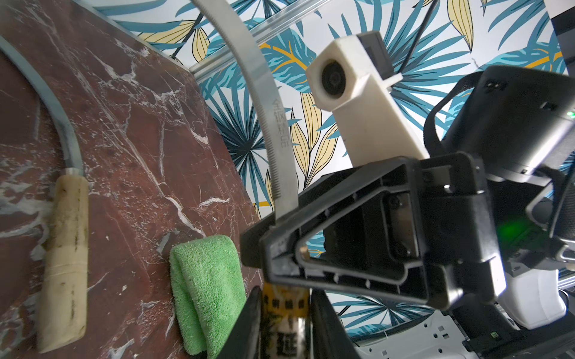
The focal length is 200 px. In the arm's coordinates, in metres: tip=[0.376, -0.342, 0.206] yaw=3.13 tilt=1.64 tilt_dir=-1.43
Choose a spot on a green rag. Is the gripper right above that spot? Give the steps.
Green rag: pixel (208, 289)
Where the gripper would land: (287, 292)
Gap right in the image ≈ 0.063 m (measured in the arm's xy plane; from this camera angle, the point appears left of the landing spot)
Gap up in the image ≈ 0.124 m
Image right, in the arm's axes = (cos(yaw), sin(yaw)) = (cos(3.13), sin(3.13)) = (-1.000, 0.012)
Image up, in the arm's axes = (-sin(yaw), cos(yaw)) = (-0.012, -1.000)
Move = gap right * image right + gap up * image up = 0.063 * (-1.000, 0.012) + 0.124 * (-0.012, -1.000) = (-0.064, -0.123) m
New position = tip + move = (0.376, -0.342) + (-0.064, -0.123) = (0.312, -0.465) m
Length of the move = sqrt((-0.064)^2 + (-0.123)^2) = 0.139 m
Lined up (within 0.02 m)? 0.139 >= 0.02, so no
